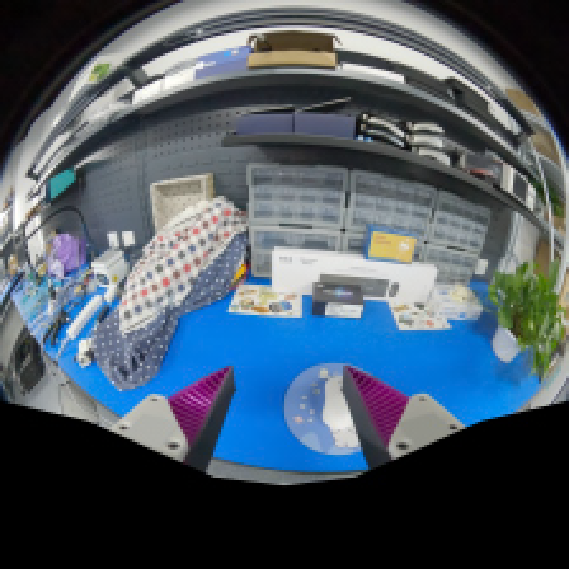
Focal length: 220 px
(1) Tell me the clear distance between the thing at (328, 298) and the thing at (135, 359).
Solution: 22.8 cm
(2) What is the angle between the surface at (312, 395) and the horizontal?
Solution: 1 deg
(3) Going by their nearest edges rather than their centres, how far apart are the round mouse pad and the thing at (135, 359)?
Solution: 27.6 cm
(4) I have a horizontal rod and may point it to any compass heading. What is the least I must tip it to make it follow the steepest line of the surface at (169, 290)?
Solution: 88 deg
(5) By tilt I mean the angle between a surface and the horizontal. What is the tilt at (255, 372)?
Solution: 0 deg
